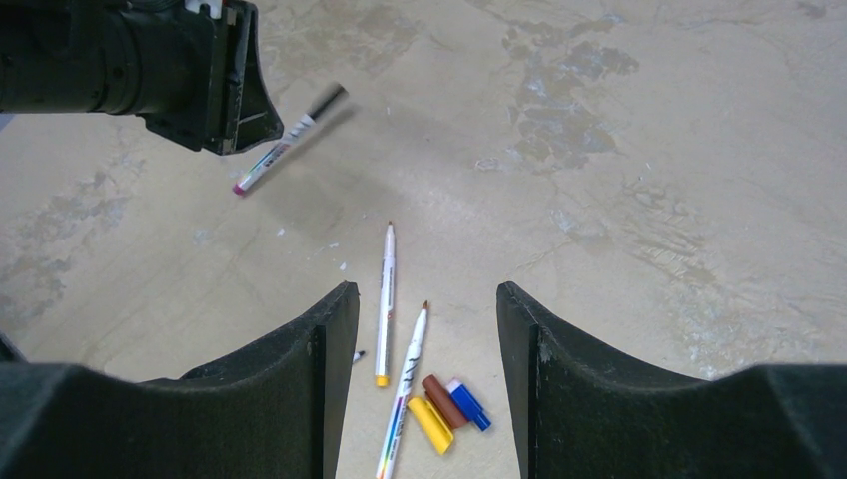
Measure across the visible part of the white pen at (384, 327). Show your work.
Real span ≈ 13.2 cm
Opposite edges: (381, 386), (392, 222)
Span in the image = √((392 - 381)² + (386 - 222)²) = 164 px
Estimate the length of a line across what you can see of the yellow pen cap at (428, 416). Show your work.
Real span ≈ 4.0 cm
Opposite edges: (415, 397), (448, 447)
Span in the image = √((448 - 415)² + (447 - 397)²) = 60 px
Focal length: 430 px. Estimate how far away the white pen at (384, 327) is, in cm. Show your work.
Depth = focal length × real span / span in the image = 430 × 13.2 / 164 = 34.6 cm
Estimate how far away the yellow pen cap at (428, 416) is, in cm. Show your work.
Depth = focal length × real span / span in the image = 430 × 4.0 / 60 = 28.7 cm
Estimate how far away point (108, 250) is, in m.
0.417
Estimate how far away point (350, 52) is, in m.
0.447
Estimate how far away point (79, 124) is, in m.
0.488
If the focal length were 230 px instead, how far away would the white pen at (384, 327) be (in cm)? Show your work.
Depth = focal length × real span / span in the image = 230 × 13.2 / 164 = 18.5 cm
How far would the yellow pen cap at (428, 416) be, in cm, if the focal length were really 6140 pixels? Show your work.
Depth = focal length × real span / span in the image = 6140 × 4.0 / 60 = 409.3 cm
